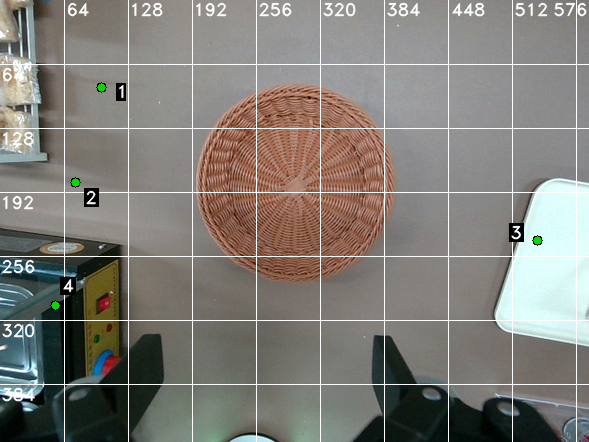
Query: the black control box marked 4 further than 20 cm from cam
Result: Yep.
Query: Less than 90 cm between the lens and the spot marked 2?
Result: Yep.
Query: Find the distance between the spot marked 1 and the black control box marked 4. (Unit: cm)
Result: Straight line: 34.2 cm.
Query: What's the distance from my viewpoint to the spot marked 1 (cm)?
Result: Maybe 56.9 cm.
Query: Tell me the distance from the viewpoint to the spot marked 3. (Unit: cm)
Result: Roughly 57.4 cm from the viewpoint.
